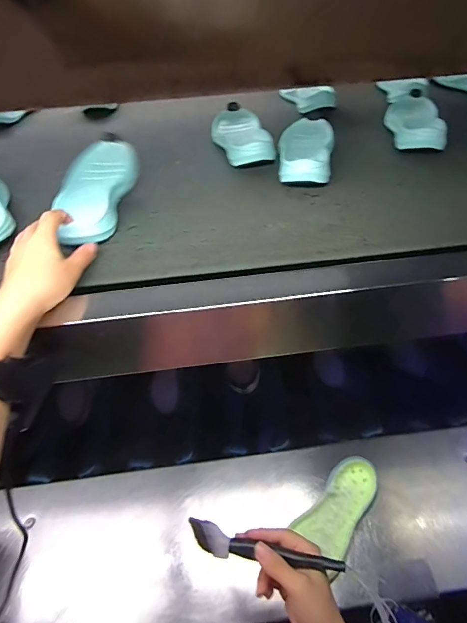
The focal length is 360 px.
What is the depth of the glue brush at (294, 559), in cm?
38.7
